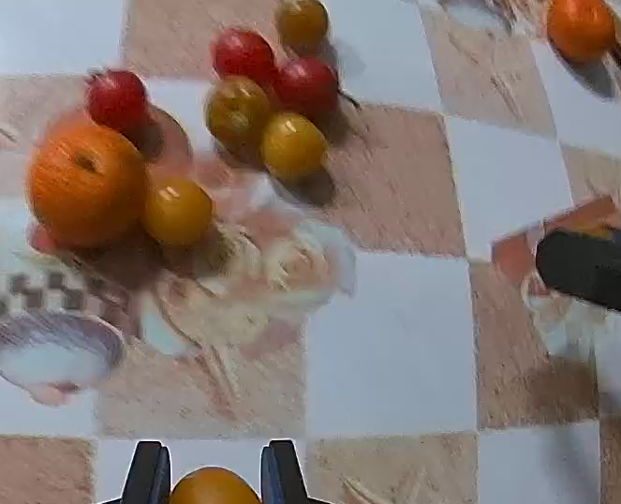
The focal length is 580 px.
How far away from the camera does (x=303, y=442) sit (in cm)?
17.6

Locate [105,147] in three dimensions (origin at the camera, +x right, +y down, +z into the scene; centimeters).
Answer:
(-5.8, -3.1, 15.8)

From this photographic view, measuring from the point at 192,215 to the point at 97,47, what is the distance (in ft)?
0.281

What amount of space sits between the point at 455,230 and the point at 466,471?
0.090 metres

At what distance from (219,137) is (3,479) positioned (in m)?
0.131

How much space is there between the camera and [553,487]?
20.0 cm

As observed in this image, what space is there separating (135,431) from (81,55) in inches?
5.42

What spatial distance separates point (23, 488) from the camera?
145 millimetres

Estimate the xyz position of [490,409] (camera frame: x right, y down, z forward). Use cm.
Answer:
(6.8, 5.6, 20.1)

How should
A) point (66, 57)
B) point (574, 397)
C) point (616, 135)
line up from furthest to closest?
point (616, 135)
point (574, 397)
point (66, 57)

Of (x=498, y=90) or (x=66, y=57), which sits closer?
(x=66, y=57)

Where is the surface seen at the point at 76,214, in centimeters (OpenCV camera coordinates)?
(-6.5, -1.1, 15.3)

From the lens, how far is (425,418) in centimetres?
19.2

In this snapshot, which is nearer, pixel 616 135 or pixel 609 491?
pixel 609 491

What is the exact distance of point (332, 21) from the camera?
23.7cm

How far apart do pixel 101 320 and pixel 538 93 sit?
0.740 feet

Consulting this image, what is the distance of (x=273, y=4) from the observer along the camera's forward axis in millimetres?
231

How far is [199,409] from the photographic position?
17.0 centimetres

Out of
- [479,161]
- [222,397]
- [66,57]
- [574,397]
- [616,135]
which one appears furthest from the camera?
[616,135]

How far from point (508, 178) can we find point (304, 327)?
0.115m

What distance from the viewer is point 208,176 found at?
0.641 feet

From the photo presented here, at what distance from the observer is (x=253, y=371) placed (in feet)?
0.586

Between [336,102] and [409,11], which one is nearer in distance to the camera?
[336,102]
